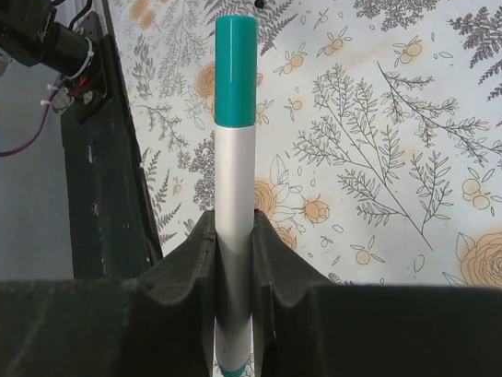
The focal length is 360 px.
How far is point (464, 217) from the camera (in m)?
0.208
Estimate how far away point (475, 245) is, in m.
0.202
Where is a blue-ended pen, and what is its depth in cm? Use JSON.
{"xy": [236, 30], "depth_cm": 9.9}
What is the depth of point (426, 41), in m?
0.250
